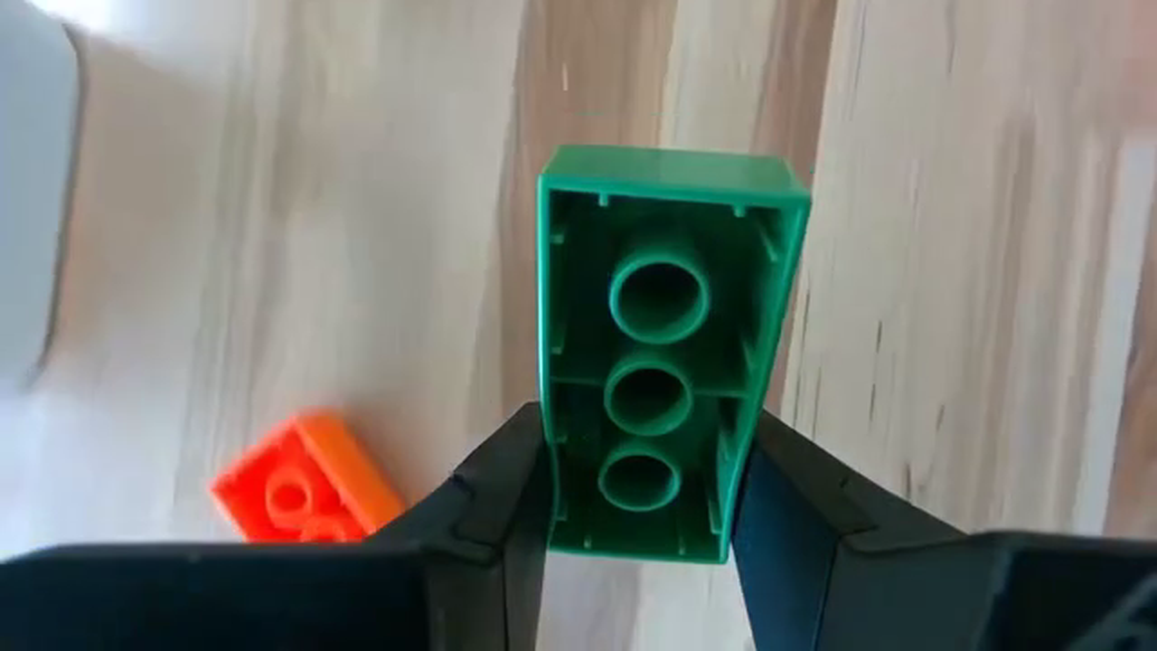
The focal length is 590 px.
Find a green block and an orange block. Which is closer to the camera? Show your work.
Green block: pixel (669, 225), depth ≈ 7.9 cm
Orange block: pixel (302, 490), depth ≈ 15.7 cm
Comparison: 7.9 < 15.7
Closer: green block
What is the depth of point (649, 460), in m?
0.10
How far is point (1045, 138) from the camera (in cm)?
15.7
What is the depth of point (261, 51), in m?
0.18
